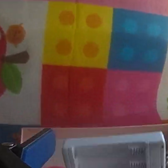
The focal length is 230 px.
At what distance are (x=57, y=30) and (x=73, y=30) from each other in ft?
0.080

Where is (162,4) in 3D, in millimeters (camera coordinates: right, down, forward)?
(129, -136, 361)

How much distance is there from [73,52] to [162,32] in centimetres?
15.1

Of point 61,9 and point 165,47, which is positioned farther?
point 165,47

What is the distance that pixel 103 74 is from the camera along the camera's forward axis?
361 mm

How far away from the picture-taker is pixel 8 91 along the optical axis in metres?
0.337

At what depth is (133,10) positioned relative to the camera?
35.3 cm

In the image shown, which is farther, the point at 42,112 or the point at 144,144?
the point at 42,112

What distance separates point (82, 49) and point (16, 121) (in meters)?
0.148

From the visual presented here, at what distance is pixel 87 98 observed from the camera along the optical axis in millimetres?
366

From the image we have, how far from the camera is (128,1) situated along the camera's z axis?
0.352 meters

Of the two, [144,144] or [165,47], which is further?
[165,47]

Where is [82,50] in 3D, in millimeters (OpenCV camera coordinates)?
(-2, -50, 345)

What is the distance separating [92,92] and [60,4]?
144mm

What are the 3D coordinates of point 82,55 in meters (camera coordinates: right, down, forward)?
(-0.002, -0.043, 0.347)

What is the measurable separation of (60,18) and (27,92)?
0.392 feet

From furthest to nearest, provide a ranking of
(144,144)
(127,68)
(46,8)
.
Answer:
(127,68) → (46,8) → (144,144)

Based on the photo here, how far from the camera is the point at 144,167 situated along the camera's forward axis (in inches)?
5.08

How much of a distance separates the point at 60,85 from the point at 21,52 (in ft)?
0.249

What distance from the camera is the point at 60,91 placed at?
355mm

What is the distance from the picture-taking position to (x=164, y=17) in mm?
361

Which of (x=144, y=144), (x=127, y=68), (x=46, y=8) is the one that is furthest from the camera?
(x=127, y=68)

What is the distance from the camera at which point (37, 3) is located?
332 millimetres
